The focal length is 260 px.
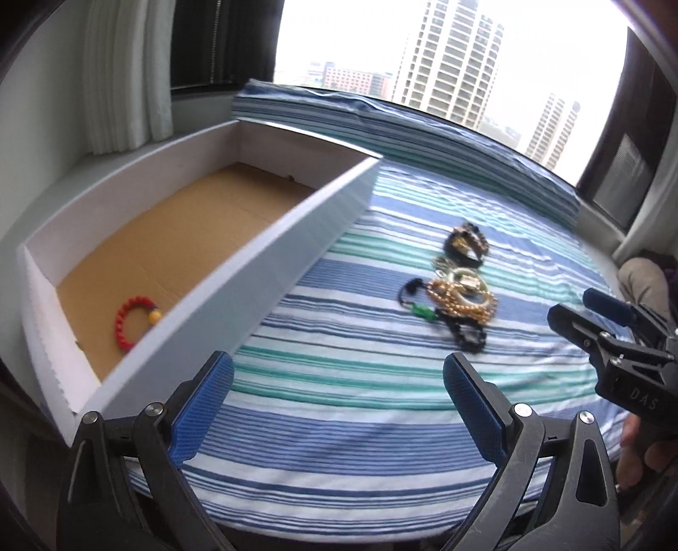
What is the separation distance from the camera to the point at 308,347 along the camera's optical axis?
0.849 ft

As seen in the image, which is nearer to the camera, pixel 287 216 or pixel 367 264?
pixel 287 216

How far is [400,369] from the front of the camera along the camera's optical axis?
0.26m

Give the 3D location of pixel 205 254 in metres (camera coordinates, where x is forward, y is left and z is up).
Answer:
(0.313, 0.172, 0.035)

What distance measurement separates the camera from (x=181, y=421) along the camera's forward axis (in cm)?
6.3

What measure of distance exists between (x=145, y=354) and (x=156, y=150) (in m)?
0.36

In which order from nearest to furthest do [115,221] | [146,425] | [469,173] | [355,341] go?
[146,425]
[355,341]
[115,221]
[469,173]

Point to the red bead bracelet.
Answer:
(131, 322)

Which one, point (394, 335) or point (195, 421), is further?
point (394, 335)

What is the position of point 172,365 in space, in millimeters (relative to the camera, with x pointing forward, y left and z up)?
(151, 116, -60)

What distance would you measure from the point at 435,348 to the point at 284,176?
1.312 ft

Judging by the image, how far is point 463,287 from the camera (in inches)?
13.38

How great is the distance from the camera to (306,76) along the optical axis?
639 mm

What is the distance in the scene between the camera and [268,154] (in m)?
0.46

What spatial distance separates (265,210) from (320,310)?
200 millimetres

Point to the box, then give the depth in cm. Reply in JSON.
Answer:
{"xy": [263, 271], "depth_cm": 22.0}

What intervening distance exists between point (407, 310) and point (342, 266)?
0.10m

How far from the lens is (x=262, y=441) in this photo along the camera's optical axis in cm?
18.8

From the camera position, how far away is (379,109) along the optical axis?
582 mm
